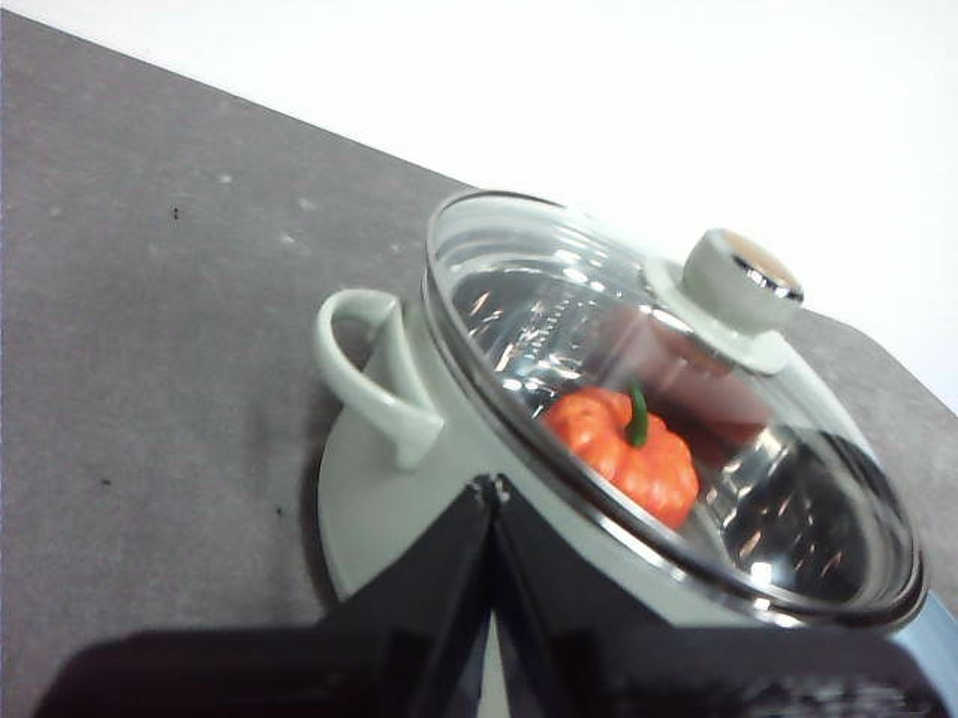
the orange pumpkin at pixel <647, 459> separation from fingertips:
17.9 centimeters
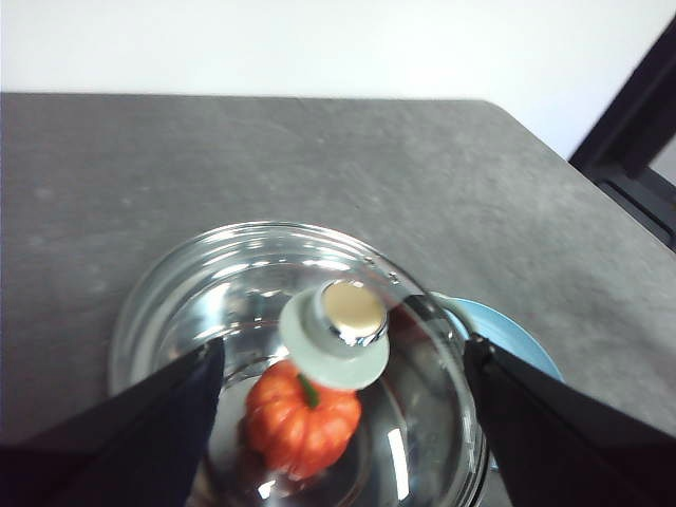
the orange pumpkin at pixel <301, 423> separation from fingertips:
20.7 centimeters
